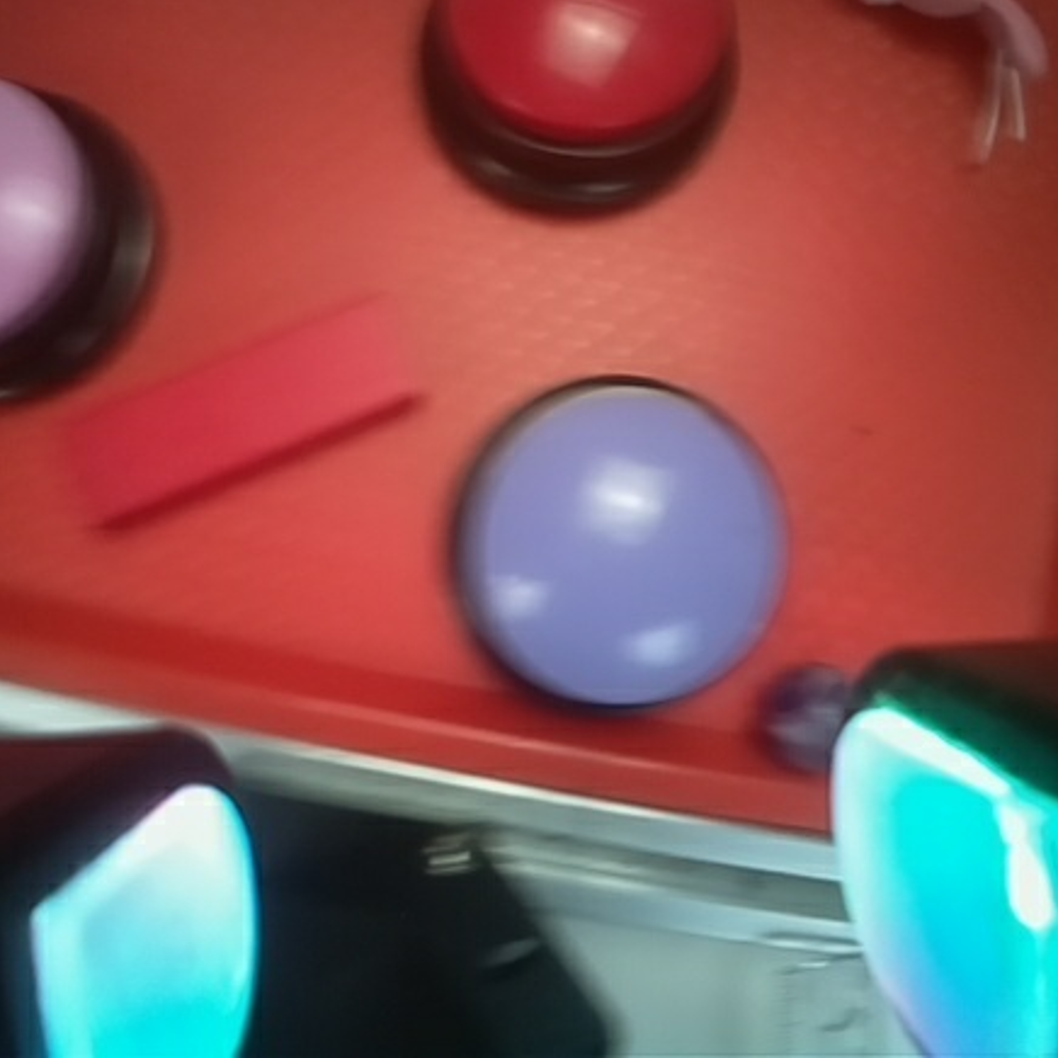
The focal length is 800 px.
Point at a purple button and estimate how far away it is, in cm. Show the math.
Location: (622, 535)
Endpoints: (459, 544), (785, 544)
Span in the image = 785 - 459 = 326 px
Actual span ~ 7.8 cm
Distance = focal length * actual span / span in the image = 800 * 7.8 / 326 = 19.1 cm
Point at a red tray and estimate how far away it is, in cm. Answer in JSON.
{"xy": [928, 331], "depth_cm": 23.1}
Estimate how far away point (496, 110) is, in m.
0.20
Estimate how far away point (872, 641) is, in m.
0.22
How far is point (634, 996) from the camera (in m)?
0.21
